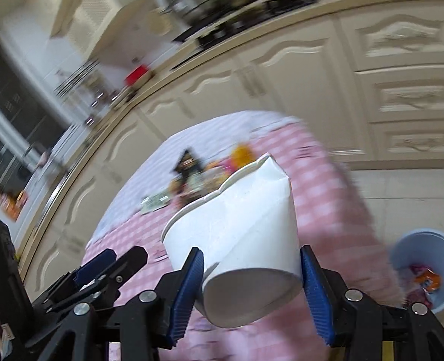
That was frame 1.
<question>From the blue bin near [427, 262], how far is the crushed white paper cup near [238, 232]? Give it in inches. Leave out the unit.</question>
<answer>31</answer>
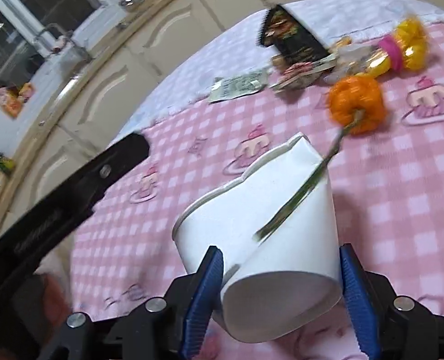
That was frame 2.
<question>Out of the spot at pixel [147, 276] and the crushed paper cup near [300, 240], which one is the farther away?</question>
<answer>spot at pixel [147, 276]</answer>
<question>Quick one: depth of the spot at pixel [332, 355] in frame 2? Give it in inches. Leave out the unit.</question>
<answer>5</answer>
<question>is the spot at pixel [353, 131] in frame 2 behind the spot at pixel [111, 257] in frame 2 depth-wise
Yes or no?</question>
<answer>No</answer>
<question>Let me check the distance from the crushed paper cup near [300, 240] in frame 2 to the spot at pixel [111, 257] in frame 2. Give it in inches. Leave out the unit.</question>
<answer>10</answer>
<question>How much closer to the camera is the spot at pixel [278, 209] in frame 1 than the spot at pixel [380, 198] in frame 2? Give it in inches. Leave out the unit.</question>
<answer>1</answer>
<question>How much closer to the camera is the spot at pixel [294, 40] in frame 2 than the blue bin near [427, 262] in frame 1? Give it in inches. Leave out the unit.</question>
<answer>10</answer>
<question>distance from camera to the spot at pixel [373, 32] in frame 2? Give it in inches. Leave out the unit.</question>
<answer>9</answer>
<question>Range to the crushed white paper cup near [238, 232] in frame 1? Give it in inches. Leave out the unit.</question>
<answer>5</answer>
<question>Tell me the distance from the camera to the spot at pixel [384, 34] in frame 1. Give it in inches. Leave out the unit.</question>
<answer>18</answer>
